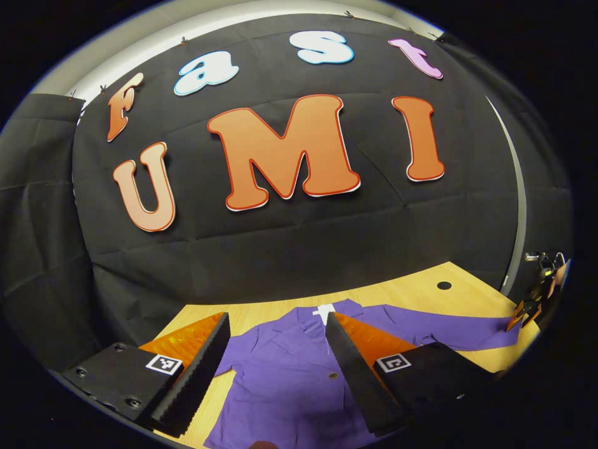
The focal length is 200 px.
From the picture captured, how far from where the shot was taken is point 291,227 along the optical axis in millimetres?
569

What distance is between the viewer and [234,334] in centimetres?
49.8

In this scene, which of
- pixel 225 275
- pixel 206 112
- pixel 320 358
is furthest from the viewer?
pixel 225 275

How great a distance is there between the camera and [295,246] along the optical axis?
597 mm

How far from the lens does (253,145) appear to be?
0.462m

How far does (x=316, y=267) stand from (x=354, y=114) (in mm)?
526

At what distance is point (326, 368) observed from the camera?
1.066 feet

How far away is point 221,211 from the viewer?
0.539m

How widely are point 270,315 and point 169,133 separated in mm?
743

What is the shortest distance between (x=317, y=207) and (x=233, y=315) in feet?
1.653

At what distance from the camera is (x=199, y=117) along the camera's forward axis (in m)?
0.441

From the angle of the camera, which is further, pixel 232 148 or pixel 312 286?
pixel 312 286

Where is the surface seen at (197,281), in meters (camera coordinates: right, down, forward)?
(-0.371, 0.239, 0.636)

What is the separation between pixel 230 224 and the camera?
55.7cm

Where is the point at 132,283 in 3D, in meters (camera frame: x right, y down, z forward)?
(-0.734, 0.297, 0.619)

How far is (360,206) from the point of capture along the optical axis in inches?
21.68

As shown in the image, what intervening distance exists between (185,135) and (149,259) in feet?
1.744

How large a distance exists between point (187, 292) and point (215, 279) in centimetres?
16.6

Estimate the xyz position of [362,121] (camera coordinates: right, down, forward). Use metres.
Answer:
(0.169, -0.294, 0.427)

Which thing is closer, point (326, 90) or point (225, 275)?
point (326, 90)

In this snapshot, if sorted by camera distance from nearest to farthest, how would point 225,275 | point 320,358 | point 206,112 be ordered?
1. point 320,358
2. point 206,112
3. point 225,275

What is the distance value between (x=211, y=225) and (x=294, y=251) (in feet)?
0.882
